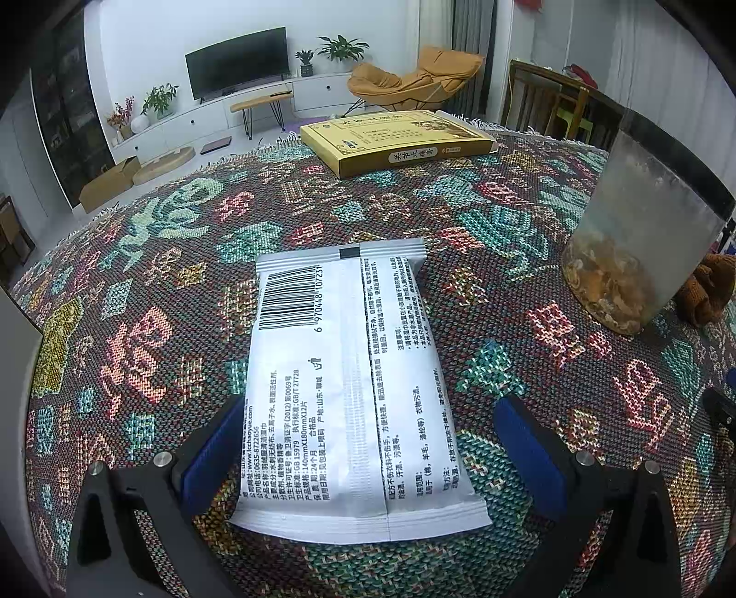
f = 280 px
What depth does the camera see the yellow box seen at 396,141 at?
Maybe 0.232 m.
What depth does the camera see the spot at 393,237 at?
Maybe 0.172 m.
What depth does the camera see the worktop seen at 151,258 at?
Maybe 0.171 m.
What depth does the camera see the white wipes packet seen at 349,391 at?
Maybe 0.095 m.
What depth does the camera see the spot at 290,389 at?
Maybe 0.096 m.
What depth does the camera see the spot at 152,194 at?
Maybe 0.244 m.
